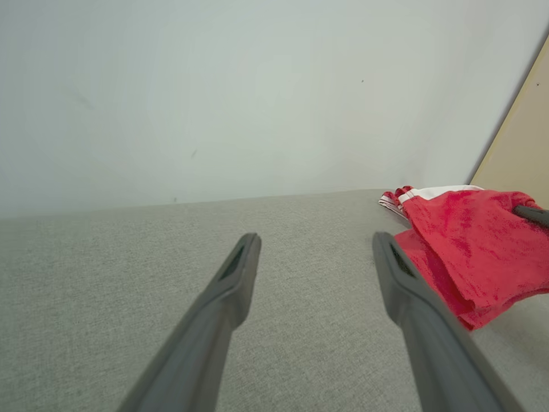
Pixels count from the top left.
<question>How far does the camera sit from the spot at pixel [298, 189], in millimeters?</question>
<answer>~727mm.</answer>
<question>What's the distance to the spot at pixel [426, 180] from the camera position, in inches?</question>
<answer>~40.1in.</answer>
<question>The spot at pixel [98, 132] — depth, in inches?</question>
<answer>~18.4in.</answer>
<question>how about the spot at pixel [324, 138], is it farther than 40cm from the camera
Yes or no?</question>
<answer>Yes.</answer>
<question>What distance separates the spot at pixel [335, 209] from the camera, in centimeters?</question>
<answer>~44.1cm.</answer>
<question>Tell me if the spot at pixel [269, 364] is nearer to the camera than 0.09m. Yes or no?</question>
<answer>No.</answer>
